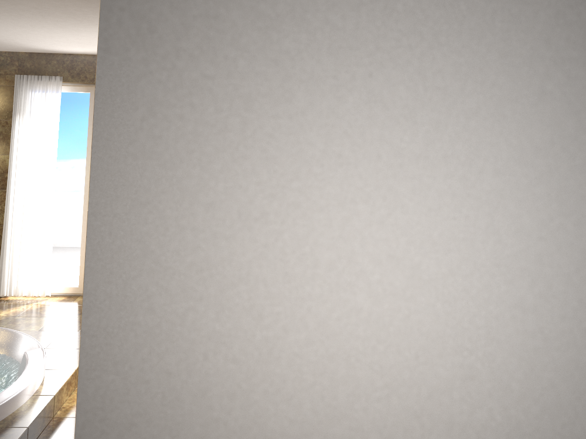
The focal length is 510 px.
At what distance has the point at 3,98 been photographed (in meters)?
5.07

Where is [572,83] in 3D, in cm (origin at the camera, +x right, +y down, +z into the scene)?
(87, -42, 153)

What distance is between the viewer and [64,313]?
16.4 feet

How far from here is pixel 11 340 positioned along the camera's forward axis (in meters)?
3.93

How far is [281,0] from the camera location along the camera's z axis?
145 centimetres

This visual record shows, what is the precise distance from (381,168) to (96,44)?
386 cm

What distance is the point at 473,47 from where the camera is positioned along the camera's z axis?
4.92ft

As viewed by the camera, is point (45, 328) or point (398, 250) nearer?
point (398, 250)

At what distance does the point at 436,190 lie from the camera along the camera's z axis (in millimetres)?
1558

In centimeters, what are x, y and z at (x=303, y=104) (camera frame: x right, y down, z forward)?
(3, -34, 150)

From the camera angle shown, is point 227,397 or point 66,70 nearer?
point 227,397

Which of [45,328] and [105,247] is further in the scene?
[45,328]

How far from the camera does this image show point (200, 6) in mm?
1434

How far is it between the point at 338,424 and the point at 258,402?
0.24 meters

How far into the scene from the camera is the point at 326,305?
159cm

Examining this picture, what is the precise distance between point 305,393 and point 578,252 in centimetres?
92

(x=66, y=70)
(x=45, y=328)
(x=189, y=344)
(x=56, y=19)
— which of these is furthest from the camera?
(x=66, y=70)

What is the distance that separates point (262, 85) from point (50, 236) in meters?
4.53

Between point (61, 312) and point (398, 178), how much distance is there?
4.37 meters

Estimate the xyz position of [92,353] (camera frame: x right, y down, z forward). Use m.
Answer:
(-0.58, 0.37, 1.57)

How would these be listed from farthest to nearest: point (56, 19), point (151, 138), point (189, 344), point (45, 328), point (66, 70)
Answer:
point (66, 70)
point (45, 328)
point (56, 19)
point (189, 344)
point (151, 138)

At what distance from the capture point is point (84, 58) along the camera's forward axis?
16.6 feet

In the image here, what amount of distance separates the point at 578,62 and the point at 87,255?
5.26 feet
